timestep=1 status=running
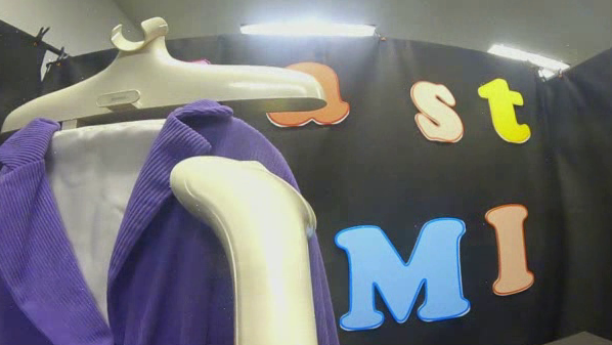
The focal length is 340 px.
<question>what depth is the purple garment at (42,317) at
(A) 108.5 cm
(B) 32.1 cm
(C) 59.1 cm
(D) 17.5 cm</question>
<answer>(D) 17.5 cm</answer>
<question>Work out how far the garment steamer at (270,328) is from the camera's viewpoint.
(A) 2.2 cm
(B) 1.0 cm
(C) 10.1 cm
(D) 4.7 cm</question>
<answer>(C) 10.1 cm</answer>
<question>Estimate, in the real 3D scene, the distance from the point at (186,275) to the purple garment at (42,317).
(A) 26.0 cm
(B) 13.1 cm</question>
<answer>(B) 13.1 cm</answer>
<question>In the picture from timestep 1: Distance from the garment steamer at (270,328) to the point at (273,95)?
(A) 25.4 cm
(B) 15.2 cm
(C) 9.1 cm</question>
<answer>(A) 25.4 cm</answer>
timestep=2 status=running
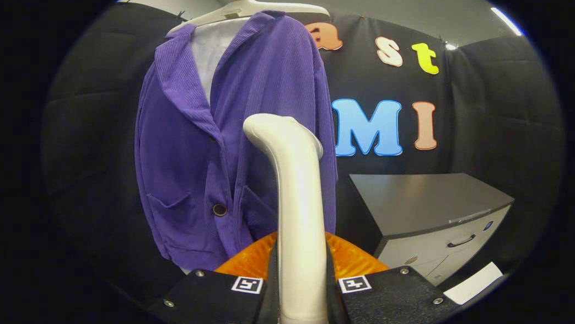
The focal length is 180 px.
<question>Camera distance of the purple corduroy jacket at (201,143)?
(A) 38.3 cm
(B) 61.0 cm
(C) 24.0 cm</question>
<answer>(C) 24.0 cm</answer>
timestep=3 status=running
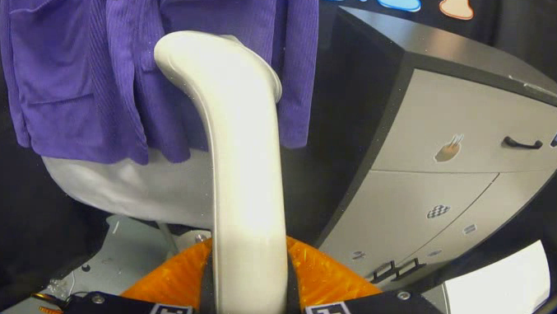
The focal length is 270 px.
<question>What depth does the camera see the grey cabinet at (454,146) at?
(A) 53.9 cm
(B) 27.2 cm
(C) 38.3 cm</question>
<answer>(B) 27.2 cm</answer>
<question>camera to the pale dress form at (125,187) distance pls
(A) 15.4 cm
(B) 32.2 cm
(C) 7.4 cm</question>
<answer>(B) 32.2 cm</answer>
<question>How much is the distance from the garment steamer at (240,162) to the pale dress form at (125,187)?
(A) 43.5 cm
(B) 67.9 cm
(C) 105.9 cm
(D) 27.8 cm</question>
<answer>(D) 27.8 cm</answer>
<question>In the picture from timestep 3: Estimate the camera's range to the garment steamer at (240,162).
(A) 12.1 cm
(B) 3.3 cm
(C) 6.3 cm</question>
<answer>(A) 12.1 cm</answer>
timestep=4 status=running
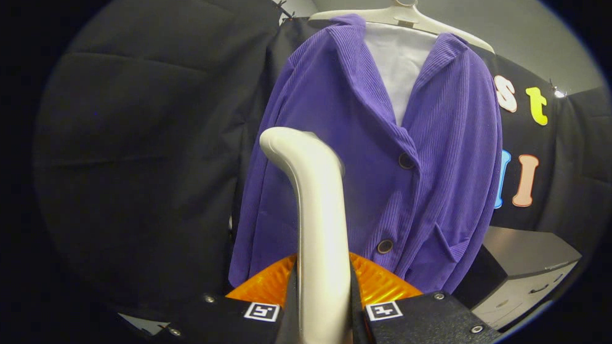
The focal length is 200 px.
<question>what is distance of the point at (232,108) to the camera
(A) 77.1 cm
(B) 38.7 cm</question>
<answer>(A) 77.1 cm</answer>
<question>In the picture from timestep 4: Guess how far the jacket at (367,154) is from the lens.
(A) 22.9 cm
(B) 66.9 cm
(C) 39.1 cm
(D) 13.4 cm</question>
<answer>(A) 22.9 cm</answer>
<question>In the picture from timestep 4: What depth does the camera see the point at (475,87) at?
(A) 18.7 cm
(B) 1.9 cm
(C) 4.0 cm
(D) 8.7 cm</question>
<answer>(A) 18.7 cm</answer>
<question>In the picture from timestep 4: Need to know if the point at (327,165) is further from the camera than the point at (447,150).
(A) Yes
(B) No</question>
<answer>(B) No</answer>
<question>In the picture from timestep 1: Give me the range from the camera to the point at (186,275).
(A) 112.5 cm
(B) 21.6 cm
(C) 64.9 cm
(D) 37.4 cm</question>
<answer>(B) 21.6 cm</answer>
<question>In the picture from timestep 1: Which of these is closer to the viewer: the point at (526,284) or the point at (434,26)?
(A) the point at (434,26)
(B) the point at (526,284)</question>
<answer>(B) the point at (526,284)</answer>
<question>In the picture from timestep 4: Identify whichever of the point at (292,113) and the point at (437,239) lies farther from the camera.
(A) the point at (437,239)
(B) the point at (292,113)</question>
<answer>(B) the point at (292,113)</answer>
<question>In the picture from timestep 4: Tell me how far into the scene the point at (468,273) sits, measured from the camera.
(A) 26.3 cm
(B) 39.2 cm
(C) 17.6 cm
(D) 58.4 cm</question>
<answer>(A) 26.3 cm</answer>
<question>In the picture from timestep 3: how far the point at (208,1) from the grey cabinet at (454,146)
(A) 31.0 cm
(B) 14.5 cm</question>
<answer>(A) 31.0 cm</answer>
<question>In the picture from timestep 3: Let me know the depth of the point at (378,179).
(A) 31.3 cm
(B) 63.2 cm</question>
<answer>(A) 31.3 cm</answer>
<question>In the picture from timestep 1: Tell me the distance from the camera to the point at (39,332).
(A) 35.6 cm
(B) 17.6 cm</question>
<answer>(B) 17.6 cm</answer>
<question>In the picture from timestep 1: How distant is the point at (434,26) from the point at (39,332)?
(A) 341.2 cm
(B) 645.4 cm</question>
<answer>(A) 341.2 cm</answer>
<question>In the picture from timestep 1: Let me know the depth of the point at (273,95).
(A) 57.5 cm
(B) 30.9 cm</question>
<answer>(B) 30.9 cm</answer>
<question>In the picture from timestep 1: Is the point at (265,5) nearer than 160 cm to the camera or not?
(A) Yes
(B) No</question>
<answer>(B) No</answer>
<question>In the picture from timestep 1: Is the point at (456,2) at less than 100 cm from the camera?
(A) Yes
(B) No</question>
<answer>(B) No</answer>
